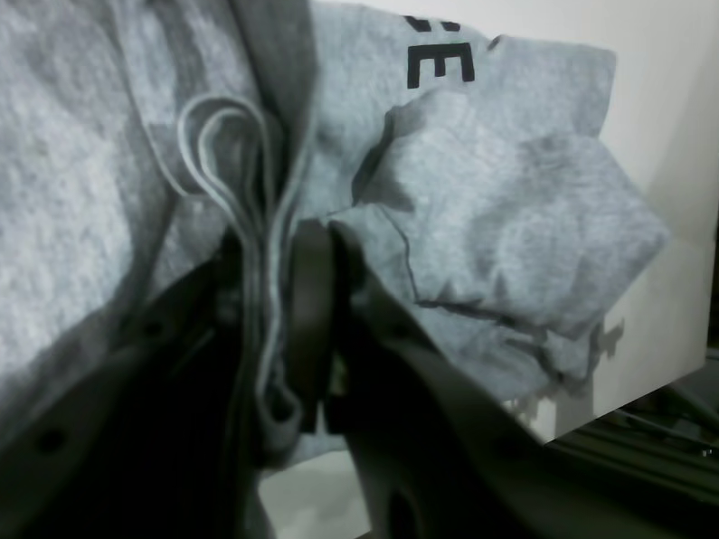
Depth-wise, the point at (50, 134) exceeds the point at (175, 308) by 2.7 cm.
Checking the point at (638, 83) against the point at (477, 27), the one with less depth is the point at (477, 27).
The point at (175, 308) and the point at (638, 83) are 42.6 cm apart.
